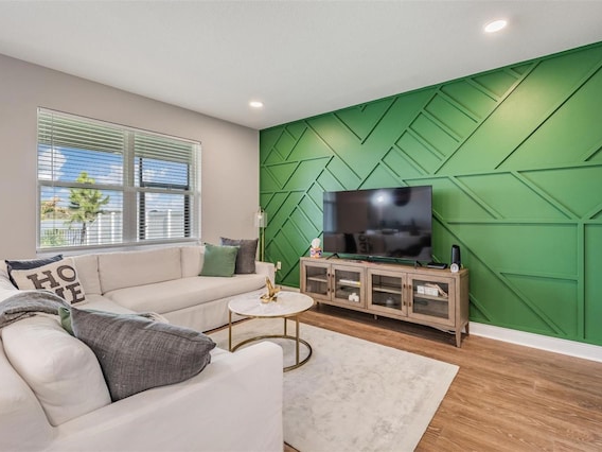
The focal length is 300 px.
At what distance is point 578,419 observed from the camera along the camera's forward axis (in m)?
1.70

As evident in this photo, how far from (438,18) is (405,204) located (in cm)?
165

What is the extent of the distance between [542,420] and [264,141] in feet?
15.2

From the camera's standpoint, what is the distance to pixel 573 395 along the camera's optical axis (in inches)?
75.7

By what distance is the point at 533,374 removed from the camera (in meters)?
2.20

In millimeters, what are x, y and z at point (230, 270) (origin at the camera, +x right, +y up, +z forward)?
(-801, -505, 3534)

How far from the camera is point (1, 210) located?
2.87 metres

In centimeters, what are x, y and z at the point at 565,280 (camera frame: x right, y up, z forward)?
(230, -47, 252)

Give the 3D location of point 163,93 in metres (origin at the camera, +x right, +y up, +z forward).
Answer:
(-1.59, 1.54, 3.63)

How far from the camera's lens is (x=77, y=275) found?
9.21 feet

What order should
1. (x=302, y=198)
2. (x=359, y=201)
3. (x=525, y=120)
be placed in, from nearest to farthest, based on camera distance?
(x=525, y=120) < (x=359, y=201) < (x=302, y=198)

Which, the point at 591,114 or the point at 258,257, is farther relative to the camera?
the point at 258,257

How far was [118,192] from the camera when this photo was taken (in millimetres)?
3667

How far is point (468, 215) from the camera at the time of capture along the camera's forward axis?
301cm

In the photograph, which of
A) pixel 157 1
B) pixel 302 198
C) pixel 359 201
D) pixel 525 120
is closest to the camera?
pixel 157 1

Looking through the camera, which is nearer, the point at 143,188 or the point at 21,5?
the point at 21,5

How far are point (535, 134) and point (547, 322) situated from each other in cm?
169

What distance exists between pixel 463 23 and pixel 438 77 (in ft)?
2.90

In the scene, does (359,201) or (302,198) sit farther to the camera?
(302,198)

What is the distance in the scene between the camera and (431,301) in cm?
291

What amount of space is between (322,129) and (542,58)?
8.15 ft

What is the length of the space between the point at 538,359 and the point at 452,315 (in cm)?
72

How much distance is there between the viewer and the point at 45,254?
3145 mm
